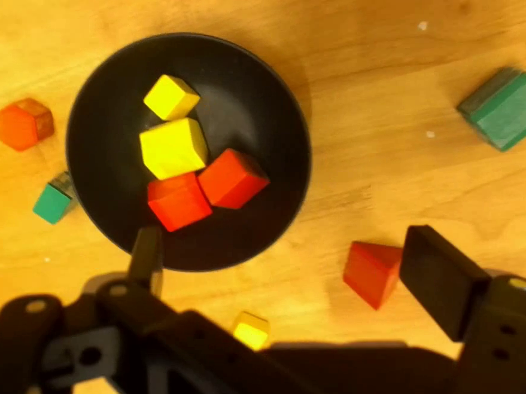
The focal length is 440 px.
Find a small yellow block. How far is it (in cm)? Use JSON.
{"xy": [251, 330], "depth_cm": 41.3}
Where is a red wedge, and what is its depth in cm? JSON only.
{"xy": [371, 275], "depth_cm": 35.2}
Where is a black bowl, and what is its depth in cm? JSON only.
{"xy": [240, 114], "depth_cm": 34.2}
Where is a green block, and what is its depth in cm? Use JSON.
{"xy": [509, 113], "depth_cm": 28.7}
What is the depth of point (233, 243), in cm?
34.5
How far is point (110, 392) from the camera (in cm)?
49.8
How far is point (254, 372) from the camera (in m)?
0.078
